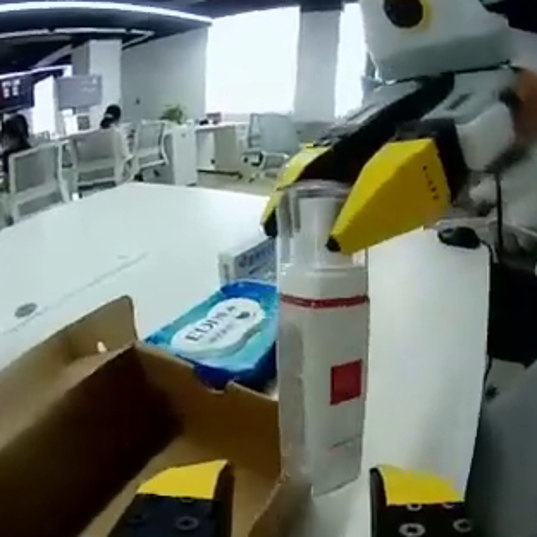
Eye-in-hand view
Q1. If the open shoe box at 28,487 is the target, which direction of camera turn would worsen the aim, left or right?
A1. Right.

Q2. From the viewpoint of someone looking back toward the camera, is the open shoe box at 28,487 on their left or right?
A2. Right.

